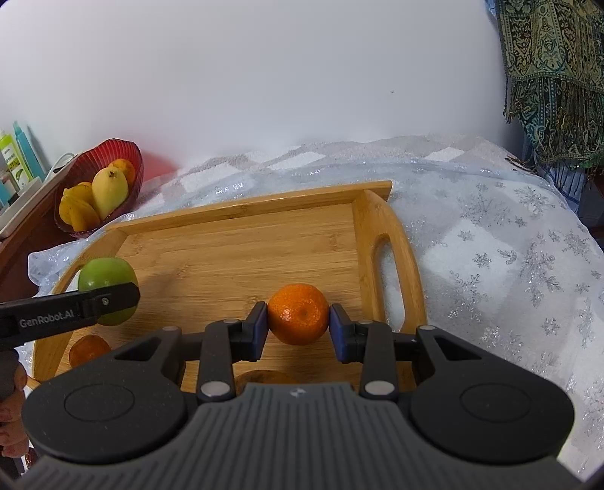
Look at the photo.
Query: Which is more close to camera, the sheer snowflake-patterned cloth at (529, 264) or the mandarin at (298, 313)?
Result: The mandarin.
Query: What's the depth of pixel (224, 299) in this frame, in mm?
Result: Approx. 224 mm.
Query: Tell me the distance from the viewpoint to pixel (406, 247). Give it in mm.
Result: Approx. 180 mm.
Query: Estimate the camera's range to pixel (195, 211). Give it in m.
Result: Approx. 0.312 m.
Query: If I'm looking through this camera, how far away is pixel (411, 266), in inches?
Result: Approx. 6.6 in.
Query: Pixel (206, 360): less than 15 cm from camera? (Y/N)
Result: Y.
